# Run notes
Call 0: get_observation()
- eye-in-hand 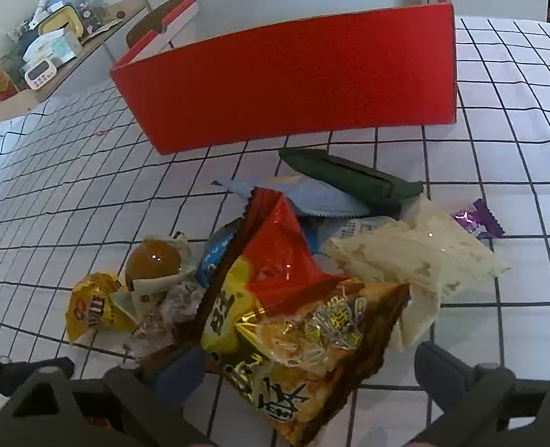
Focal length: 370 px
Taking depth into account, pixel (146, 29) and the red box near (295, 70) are 31.1 inches apart.
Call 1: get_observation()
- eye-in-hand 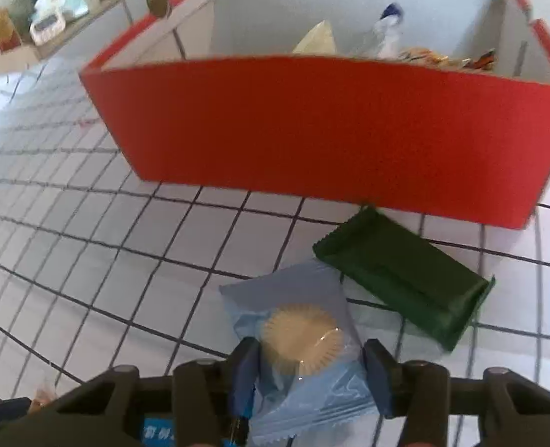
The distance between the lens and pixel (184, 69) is 6.8 inches.
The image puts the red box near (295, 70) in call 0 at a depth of 10.2 inches.
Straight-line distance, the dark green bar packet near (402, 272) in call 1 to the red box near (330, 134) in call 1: 3.1 inches.
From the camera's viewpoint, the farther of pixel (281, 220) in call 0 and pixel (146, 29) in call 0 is pixel (146, 29) in call 0.
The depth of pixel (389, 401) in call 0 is 6.4 inches.
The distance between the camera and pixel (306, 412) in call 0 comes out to 5.1 inches.
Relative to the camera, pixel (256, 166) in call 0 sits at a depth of 12.1 inches.
